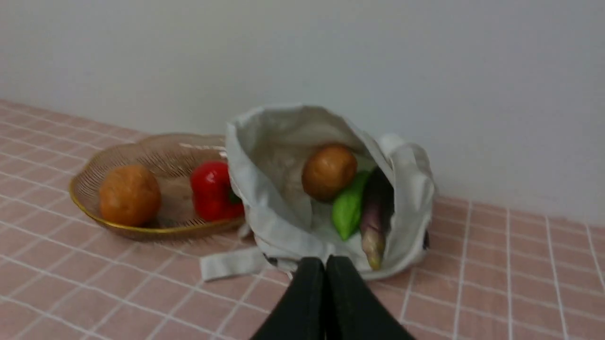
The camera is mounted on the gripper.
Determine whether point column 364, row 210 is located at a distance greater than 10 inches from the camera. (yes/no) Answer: Yes
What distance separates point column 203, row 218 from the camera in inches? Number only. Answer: 19.9
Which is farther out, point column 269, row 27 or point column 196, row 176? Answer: point column 269, row 27
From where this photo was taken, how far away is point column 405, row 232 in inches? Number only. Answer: 17.4
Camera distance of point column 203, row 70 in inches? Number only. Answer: 25.6
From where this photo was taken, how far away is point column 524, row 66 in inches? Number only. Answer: 19.2
